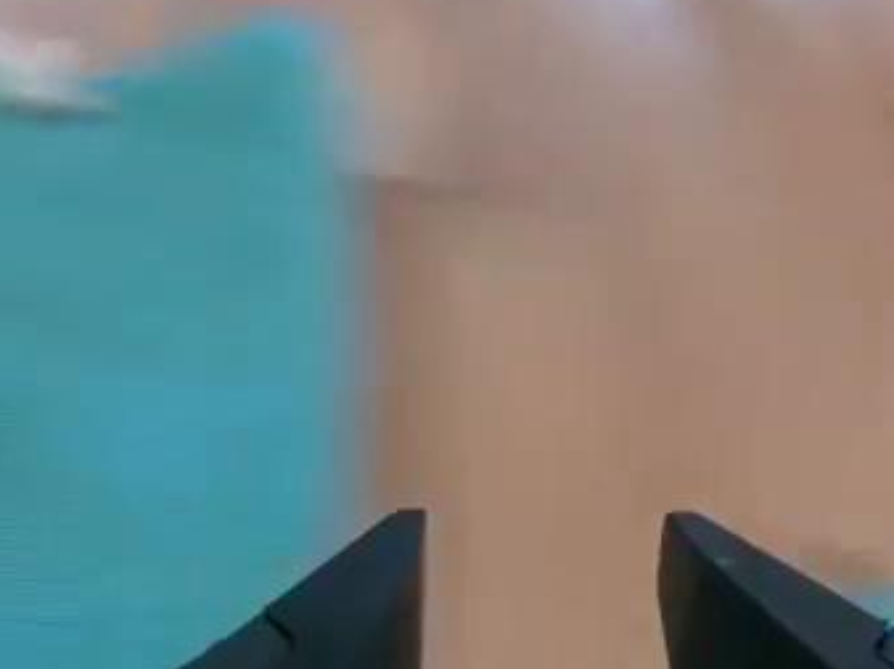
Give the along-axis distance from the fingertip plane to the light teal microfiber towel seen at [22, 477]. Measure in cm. 7.7 centimetres.
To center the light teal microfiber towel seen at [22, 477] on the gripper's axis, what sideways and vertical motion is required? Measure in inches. 4.3 inches to the left, 1.0 inches down.
